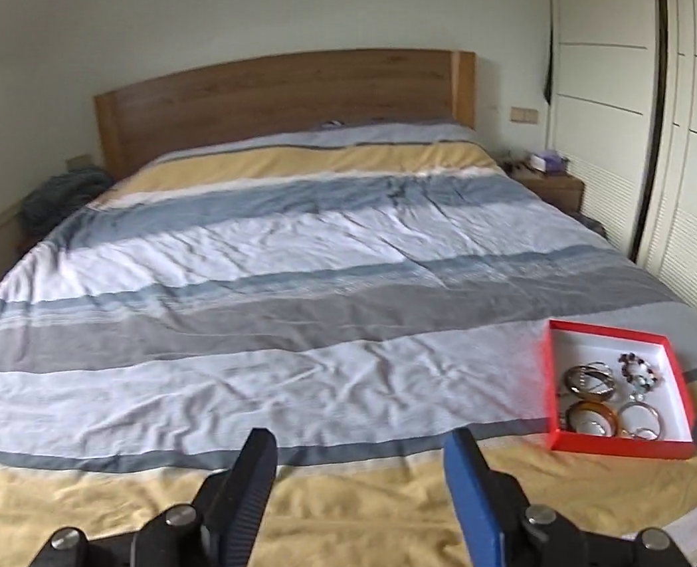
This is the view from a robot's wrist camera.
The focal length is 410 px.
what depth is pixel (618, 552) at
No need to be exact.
Approx. 6 cm.
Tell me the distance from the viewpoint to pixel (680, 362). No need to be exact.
Approx. 48 cm.
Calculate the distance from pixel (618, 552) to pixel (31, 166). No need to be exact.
Approx. 247 cm.
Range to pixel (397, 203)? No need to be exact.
Approx. 114 cm.
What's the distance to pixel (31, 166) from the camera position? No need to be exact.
Approx. 164 cm.
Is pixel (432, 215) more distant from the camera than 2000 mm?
No.
